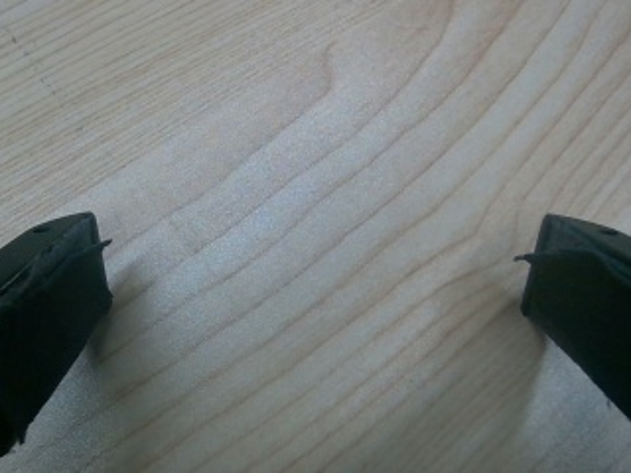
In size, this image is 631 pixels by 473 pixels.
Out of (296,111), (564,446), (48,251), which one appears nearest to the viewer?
(48,251)

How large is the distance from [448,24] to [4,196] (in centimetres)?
13.5

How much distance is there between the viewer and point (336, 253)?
0.102m

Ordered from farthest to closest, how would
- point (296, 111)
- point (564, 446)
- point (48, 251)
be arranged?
point (296, 111) > point (564, 446) > point (48, 251)

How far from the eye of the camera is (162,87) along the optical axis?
0.117m

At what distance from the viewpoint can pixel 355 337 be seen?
0.096 m

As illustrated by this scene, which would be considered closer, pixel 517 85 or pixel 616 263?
pixel 616 263

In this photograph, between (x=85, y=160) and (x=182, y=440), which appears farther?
(x=85, y=160)

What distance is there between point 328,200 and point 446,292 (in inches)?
1.39

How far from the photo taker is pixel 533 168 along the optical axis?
0.115 metres

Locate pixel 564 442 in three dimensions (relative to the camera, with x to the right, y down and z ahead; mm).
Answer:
(51, 42, 91)

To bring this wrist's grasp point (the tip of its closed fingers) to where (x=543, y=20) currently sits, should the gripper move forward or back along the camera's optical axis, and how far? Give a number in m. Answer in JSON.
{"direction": "forward", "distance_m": 0.023}

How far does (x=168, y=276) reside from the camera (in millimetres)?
98

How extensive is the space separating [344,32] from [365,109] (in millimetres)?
29

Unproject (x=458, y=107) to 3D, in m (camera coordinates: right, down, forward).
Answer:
(0.039, -0.036, 0.121)

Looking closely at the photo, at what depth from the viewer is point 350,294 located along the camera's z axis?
0.325ft

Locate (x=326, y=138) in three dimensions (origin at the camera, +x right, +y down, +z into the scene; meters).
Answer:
(0.003, -0.026, 0.115)

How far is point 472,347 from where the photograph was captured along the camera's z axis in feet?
0.314

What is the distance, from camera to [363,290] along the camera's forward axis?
9.9 centimetres

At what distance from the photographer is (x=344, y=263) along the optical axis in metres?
0.101

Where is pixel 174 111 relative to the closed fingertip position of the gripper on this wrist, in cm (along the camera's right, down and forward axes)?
(-3.9, -4.2, 0.1)

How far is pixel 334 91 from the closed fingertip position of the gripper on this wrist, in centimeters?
4.9

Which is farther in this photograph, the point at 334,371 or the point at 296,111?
the point at 296,111

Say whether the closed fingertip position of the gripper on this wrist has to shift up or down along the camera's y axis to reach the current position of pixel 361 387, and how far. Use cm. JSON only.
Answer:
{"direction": "down", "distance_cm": 2.5}

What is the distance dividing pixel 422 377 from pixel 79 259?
0.072 meters

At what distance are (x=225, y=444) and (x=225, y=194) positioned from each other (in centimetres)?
5.7
